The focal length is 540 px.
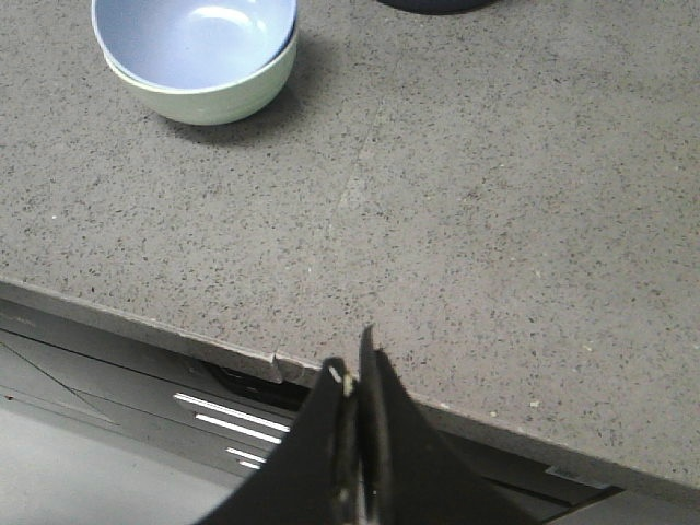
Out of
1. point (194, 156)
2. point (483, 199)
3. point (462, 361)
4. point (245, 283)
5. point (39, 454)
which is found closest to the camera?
point (462, 361)

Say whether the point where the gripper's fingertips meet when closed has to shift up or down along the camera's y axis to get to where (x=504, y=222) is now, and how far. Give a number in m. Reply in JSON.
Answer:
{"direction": "up", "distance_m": 0.049}

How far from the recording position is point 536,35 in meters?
0.446

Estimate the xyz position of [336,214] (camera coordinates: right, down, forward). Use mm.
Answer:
(-7, -23, 353)

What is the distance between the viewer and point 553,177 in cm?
36.4

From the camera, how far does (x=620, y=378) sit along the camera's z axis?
289 millimetres

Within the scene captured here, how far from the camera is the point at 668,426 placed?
0.275 meters

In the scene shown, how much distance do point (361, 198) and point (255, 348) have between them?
12.2cm

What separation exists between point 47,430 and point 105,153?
822 mm

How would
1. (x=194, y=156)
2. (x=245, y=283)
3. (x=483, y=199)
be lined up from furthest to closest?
(x=194, y=156)
(x=483, y=199)
(x=245, y=283)

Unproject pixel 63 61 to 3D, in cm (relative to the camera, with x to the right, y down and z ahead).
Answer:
(-23.2, -15.4, 44.5)

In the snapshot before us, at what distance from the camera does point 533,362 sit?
29.5cm

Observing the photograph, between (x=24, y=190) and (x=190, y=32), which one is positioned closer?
(x=24, y=190)

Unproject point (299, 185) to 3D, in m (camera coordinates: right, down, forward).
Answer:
(-0.032, -0.044, 0.367)

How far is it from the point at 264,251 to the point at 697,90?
0.342 m

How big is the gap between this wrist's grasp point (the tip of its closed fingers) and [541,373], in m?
0.206

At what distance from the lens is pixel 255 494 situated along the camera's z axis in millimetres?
67

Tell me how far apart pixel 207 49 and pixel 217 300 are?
210mm

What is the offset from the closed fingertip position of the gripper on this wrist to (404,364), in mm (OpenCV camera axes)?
(29, 31, 180)

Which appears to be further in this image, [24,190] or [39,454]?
[39,454]

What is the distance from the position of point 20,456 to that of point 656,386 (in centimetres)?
106.5

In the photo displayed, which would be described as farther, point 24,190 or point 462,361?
point 24,190

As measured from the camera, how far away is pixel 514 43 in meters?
0.441

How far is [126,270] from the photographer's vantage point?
33.4 cm

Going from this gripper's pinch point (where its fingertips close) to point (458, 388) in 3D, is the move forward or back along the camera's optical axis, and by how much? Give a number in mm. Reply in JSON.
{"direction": "forward", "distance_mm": 172}

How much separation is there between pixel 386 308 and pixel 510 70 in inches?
9.07

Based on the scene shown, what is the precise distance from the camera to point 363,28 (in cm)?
45.7
